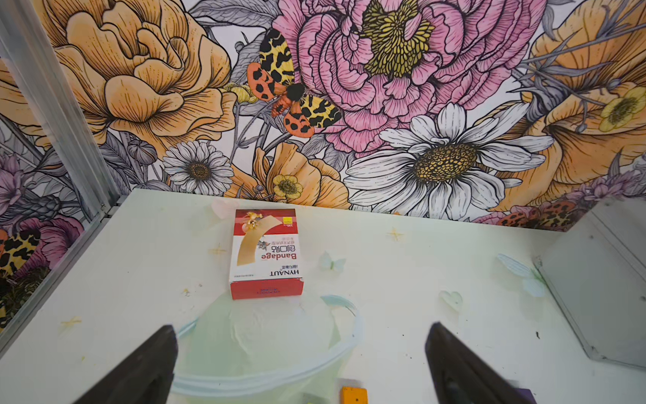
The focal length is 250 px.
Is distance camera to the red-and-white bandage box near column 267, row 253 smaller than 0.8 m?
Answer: Yep
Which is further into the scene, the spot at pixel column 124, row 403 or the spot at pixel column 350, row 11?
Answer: The spot at pixel column 350, row 11
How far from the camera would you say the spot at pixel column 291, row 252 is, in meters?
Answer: 0.386 m
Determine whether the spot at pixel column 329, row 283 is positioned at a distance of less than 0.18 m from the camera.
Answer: Nope
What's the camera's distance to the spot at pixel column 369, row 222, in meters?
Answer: 0.533 m
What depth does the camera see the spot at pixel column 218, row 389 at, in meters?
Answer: 0.291 m
